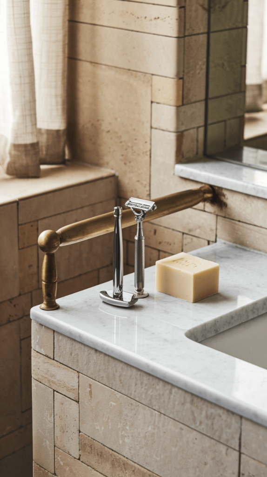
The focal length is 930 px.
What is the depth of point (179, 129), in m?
1.298
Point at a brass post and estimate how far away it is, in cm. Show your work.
Location: (49, 269)
Opposite edges: (48, 230), (48, 310)
Size in pixels = 310 - 230 = 80 px
Physical size ≈ 9.1 cm
Distance from the camera = focal length * physical size / size in pixels = 930 * 9.1 / 80 = 105.8 cm
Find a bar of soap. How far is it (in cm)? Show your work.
Location: (187, 277)
Opposite edges: (156, 273), (218, 281)
Size in pixels = sqrt((218 - 156)^2 + (281 - 273)^2) = 63 px
Physical size ≈ 7.5 cm
Distance from the camera = focal length * physical size / size in pixels = 930 * 7.5 / 63 = 110.7 cm
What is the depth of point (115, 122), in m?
1.375
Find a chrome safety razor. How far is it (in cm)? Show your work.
Location: (139, 241)
Opposite edges: (139, 297), (140, 199)
Size in pixels = sqrt((140 - 139)^2 + (297 - 199)^2) = 98 px
Physical size ≈ 11.3 cm
Distance from the camera = focal length * physical size / size in pixels = 930 * 11.3 / 98 = 107.2 cm
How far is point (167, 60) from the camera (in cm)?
126.8
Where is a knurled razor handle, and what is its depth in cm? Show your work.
Location: (139, 263)
Opposite edges: (139, 236), (139, 292)
Size in pixels = 292 - 236 = 56 px
Physical size ≈ 6.5 cm
Distance from the camera = focal length * physical size / size in pixels = 930 * 6.5 / 56 = 107.9 cm
